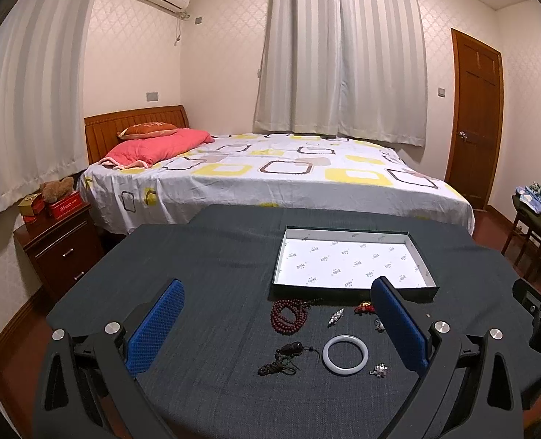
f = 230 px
Q: How far away from the viewer does the point at <198, 165> sit? Answer in mm. Just the number.
A: 1060
Q: How far away from the viewer does the point at <422, 65> sit? Answer in mm. Just the number.
A: 1401
Q: How far away from the viewer does the point at <232, 362> sit? Answer in mm. Just the number.
A: 279
